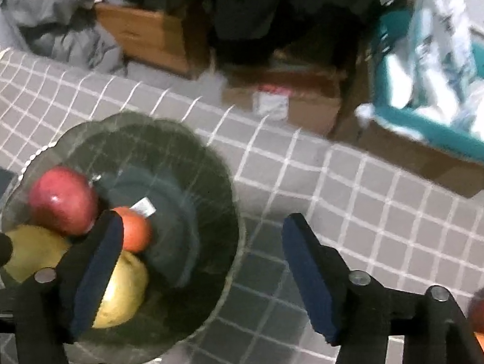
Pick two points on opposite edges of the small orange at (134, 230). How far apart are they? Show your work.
True span ≈ 4.1 cm
Endpoints: (129, 207), (140, 251)
Span in the image = sqrt((140 - 129)^2 + (251 - 207)^2) = 45 px
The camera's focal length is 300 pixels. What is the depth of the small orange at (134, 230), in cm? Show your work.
Distance from the camera = focal length * true span / span in the image = 300 * 4.1 / 45 = 27.3 cm
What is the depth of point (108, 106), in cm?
36.3
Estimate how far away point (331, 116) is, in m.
0.628
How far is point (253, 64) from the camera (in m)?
0.752
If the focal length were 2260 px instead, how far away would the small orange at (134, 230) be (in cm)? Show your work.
Distance from the camera = focal length * true span / span in the image = 2260 * 4.1 / 45 = 205.9 cm
